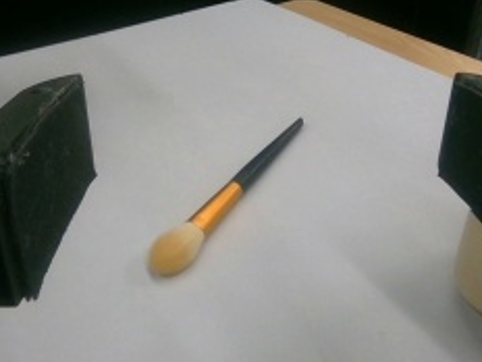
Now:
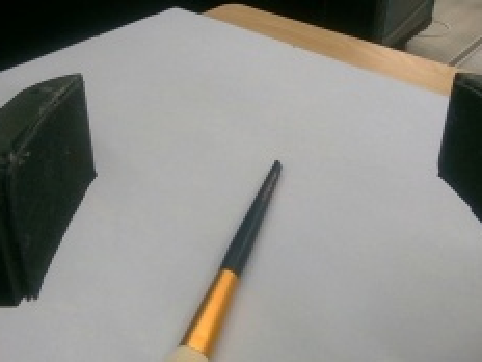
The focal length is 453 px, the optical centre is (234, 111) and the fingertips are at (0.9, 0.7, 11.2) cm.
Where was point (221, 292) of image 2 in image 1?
[226, 196]
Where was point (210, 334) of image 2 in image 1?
[211, 218]
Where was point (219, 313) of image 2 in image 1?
[222, 208]
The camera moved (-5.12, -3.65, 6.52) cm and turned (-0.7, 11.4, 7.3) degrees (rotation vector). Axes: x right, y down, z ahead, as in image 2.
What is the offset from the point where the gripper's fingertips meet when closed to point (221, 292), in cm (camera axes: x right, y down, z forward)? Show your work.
Same point in image 1: (226, 196)
Lens distortion: small
With the camera's turn undone = (226, 196) rotated by (0.7, -11.4, -7.3) degrees = (146, 198)
Parallax in y = 198 - 292 = -94 px
Pixels from centre = 198 - 111 = 87 px
Depth = (focal length * move down - pixels from centre * move ahead) / parallax = (453 * (-3.65) - 87 * 6.52) / (-94) = (-1653.45 - 567.24) / (-94) = -2220.69 / (-94) = 23.6 cm
Right of the camera = (x - centre x) * depth / focal length = (221 - 234) * 23.6 / 453 = -0.7 cm
Down from the camera = (y - centre y) * depth / focal length = (292 - 111) * 23.6 / 453 = 9.4 cm
Offset = (right, down, depth) - fingertips = (-0.7, 9.4, 23.6) - (0.9, 0.7, 11.2) = (-1.6, 8.7, 12.4) cm
Is that point where the fingertips would close? no
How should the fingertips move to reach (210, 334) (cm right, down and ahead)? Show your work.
Same point in image 1: (211, 218)
Lens distortion: small
With the camera's turn undone = (211, 218) rotated by (0.7, -11.4, -7.3) degrees = (133, 223)
Parallax in y = 223 - 334 = -111 px
Pixels from centre = 223 - 111 = 112 px
Depth = (focal length * move down - pixels from centre * move ahead) / parallax = (453 * (-3.65) - 112 * 6.52) / (-111) = (-1653.45 - 730.24) / (-111) = -2383.69 / (-111) = 21.5 cm
Right of the camera = (x - centre x) * depth / focal length = (210 - 234) * 21.5 / 453 = -1.1 cm
Down from the camera = (y - centre y) * depth / focal length = (334 - 111) * 21.5 / 453 = 10.6 cm
Offset = (right, down, depth) - fingertips = (-1.1, 10.6, 21.5) - (0.9, 0.7, 11.2) = (-2.0, 9.9, 10.3) cm
Is that point where the fingertips would close? no
